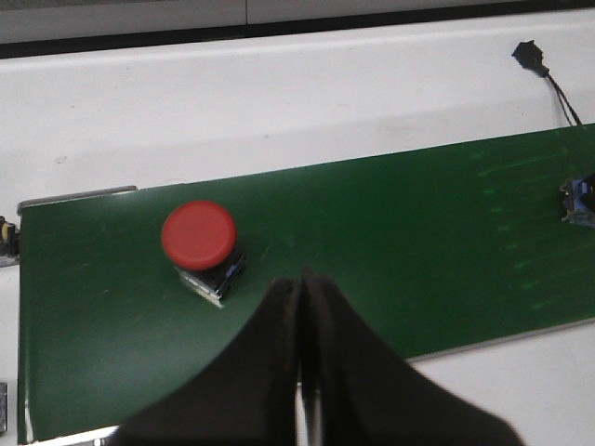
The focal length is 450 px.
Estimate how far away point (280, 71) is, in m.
0.455
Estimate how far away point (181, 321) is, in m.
0.291
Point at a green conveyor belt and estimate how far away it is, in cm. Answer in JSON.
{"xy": [444, 243], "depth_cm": 32.4}
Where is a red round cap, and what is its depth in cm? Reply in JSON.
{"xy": [199, 234], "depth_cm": 24.2}
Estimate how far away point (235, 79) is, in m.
0.447
